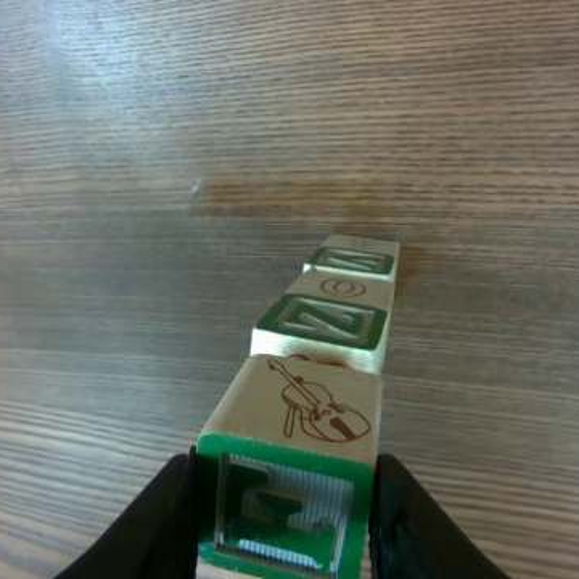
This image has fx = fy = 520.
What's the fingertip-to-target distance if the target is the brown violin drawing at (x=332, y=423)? It's 14 mm.
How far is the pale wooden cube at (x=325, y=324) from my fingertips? Around 47 mm to the pale wooden cube at (x=325, y=324).
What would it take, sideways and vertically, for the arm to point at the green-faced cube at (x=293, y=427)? You'd go 1 mm to the right and 11 mm up.
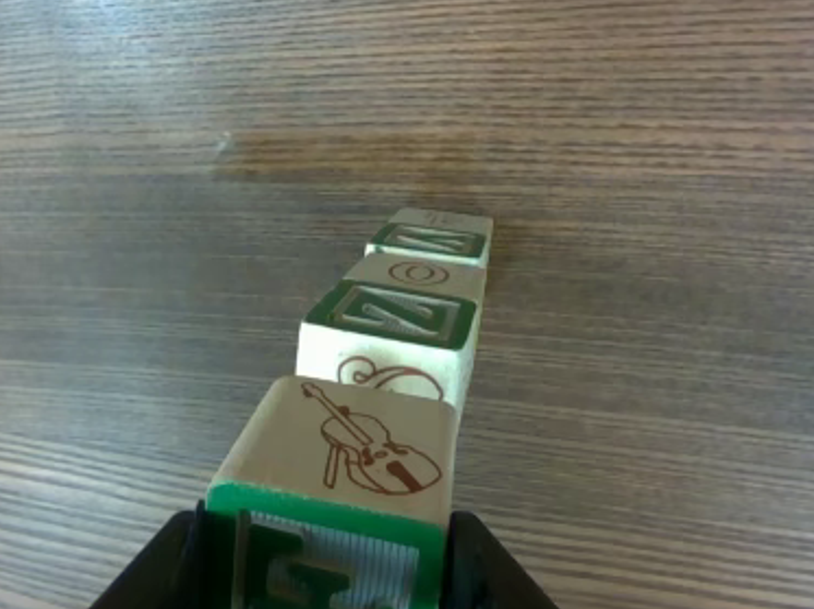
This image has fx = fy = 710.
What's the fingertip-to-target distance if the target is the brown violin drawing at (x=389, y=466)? It's 14 mm.
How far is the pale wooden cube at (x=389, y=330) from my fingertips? Around 46 mm to the pale wooden cube at (x=389, y=330).
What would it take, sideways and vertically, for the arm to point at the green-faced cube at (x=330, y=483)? You'd go 1 mm to the right and 12 mm up.
